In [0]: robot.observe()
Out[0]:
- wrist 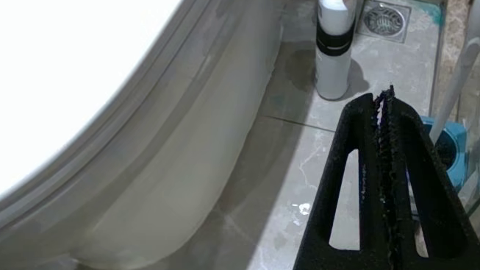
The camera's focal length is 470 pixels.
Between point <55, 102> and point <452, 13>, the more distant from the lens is point <452, 13>.
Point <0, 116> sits 0.356m from the camera.
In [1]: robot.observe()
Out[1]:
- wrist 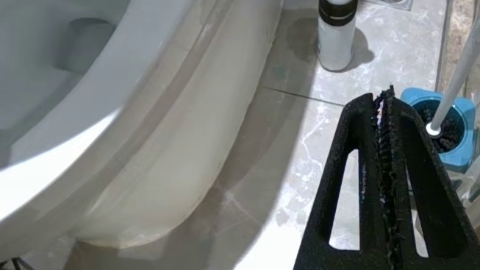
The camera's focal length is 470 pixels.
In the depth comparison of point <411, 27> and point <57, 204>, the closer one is point <57, 204>.
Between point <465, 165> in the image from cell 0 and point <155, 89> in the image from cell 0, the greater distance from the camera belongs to point <465, 165> in the image from cell 0.
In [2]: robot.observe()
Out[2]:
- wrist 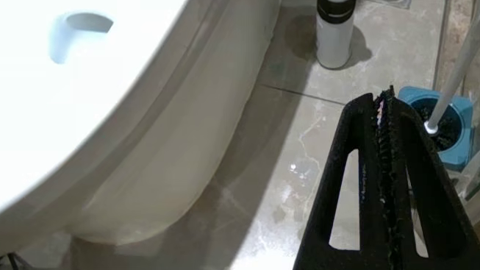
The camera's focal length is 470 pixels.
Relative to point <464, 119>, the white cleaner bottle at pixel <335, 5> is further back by 0.113m.
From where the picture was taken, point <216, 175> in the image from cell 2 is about 0.745m away.
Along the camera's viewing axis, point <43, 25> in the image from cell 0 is 0.391m out.
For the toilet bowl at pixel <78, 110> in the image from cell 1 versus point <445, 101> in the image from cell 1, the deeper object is point <445, 101> in the image from cell 1.
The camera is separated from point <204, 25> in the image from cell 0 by 0.432m.
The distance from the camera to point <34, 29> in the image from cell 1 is 0.603m.
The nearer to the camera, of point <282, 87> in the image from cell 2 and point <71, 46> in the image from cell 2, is point <71, 46> in the image from cell 2.
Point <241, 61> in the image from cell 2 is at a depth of 0.711m.
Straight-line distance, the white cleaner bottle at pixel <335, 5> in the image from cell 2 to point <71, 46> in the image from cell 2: 0.346m.
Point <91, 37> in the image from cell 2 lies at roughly 0.634m from the camera.
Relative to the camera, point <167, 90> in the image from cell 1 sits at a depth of 0.418m.
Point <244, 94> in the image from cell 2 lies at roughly 0.764m from the camera.
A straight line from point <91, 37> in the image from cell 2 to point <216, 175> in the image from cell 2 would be 0.260m long.
